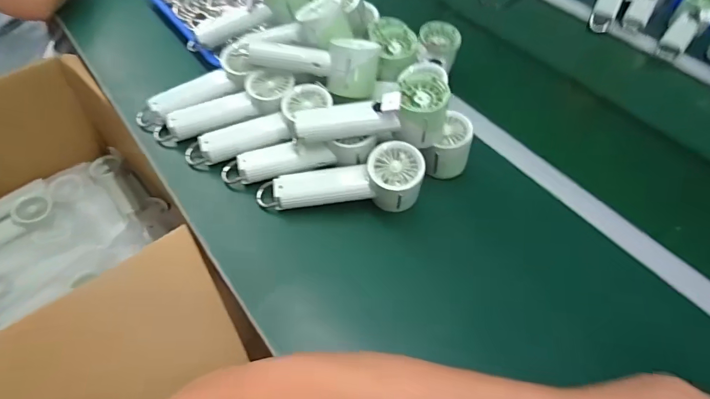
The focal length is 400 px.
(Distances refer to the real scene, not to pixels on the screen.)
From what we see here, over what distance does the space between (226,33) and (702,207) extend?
2.462ft

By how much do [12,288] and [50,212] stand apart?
0.482 feet

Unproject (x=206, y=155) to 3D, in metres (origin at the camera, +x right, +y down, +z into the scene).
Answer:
(-0.186, -0.055, 0.499)

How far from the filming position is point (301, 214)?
1.960ft

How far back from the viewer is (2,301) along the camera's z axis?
62.4 cm

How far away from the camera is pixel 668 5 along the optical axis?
848 mm

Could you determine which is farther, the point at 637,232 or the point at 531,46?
the point at 531,46

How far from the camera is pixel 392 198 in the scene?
463 millimetres

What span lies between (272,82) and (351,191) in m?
0.188

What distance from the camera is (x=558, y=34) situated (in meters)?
0.880

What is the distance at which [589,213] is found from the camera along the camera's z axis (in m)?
0.542

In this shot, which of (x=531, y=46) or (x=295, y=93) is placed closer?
(x=295, y=93)

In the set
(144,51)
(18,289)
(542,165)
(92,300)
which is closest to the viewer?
(92,300)

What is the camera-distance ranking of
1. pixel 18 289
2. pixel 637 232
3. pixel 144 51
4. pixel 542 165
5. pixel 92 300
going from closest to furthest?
1. pixel 92 300
2. pixel 637 232
3. pixel 542 165
4. pixel 18 289
5. pixel 144 51

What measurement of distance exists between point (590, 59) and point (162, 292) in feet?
2.998

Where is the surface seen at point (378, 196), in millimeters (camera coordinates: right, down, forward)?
(27, -3, 474)

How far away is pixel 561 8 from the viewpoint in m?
0.853

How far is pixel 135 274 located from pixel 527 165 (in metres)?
0.540

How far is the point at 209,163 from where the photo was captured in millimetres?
514

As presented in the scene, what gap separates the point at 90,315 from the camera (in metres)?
0.447

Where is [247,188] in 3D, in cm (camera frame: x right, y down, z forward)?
(-13.6, -1.3, 50.4)

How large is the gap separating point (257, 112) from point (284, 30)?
12.4 cm

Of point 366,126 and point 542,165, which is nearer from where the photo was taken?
point 366,126
